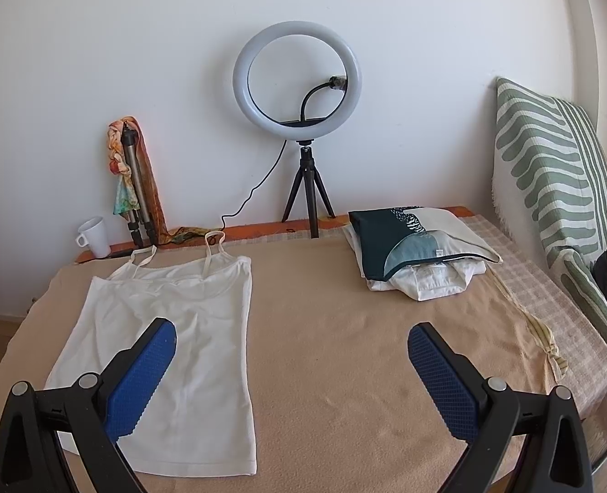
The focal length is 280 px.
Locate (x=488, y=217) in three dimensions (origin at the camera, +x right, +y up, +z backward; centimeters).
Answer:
(62.9, 9.4, -79.8)

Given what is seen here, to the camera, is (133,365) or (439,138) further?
(439,138)

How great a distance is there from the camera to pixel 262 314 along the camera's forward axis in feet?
1.418

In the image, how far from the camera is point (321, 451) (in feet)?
0.797

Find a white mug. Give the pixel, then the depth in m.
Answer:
(94, 238), 0.591 m

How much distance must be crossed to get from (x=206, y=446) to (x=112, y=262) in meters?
0.541

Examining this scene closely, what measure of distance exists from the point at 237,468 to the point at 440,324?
33.7 cm

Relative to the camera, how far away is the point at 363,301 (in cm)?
44.2

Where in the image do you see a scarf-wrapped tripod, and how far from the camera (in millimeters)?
(131, 183), 558 millimeters

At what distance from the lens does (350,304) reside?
0.440 meters

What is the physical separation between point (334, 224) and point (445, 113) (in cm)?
42.9

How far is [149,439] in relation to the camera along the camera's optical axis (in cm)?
23.9

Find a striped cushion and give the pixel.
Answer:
(562, 183)

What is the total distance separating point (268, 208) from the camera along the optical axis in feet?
2.304

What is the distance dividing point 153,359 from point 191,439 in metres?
0.260

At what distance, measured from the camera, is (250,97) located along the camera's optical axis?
19.50 inches

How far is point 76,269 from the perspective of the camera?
57.2 centimetres

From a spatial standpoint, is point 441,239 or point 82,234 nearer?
point 441,239

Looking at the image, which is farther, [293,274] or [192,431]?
[293,274]

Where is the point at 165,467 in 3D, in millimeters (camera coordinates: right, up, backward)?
(-149, -249, -212)
